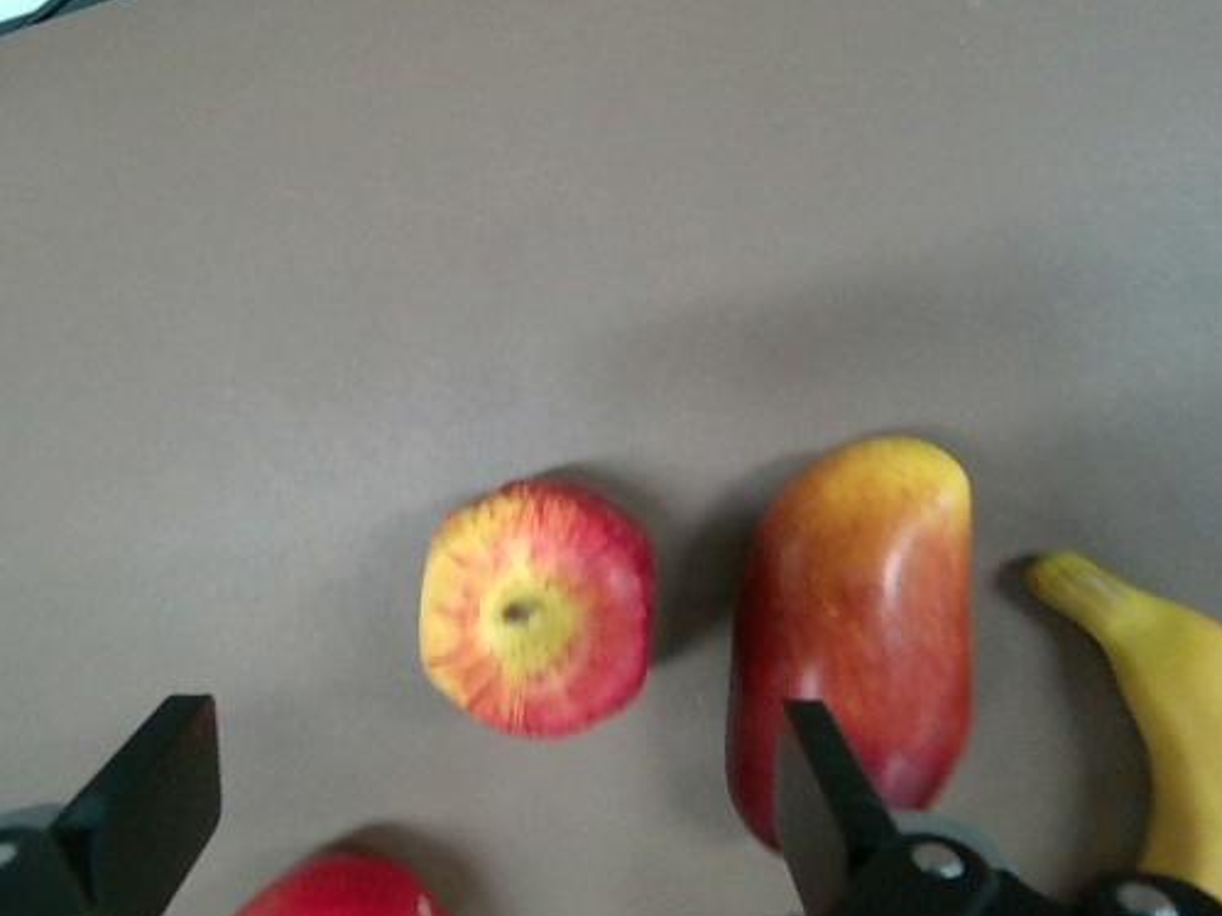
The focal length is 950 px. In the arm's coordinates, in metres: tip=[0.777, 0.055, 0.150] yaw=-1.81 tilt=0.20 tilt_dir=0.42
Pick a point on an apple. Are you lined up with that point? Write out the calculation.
Apple: pixel (535, 603)
Going straight down, the gripper lands at: (557, 651)
Error right in the picture ≈ -0.005 m
Error up in the picture ≈ 0.012 m
Picture right, in the arm's axes = (cos(yaw), sin(yaw)) = (cos(-1.81), sin(-1.81)) = (-0.237, -0.972)
Picture up, in the arm's axes = (-sin(yaw), cos(yaw)) = (0.972, -0.237)
Move = error right × picture right + error up × picture up = -0.005 × (-0.237, -0.972) + 0.012 × (0.972, -0.237) = (0.013, 0.002) m
Goal = tip + move = (0.777, 0.055) + (0.013, 0.002) = (0.790, 0.057) m
Length of the move = √(0.013² + 0.002²) = 0.013 m
Lined up (within 0.02 m)? 0.013 < 0.02, so yes
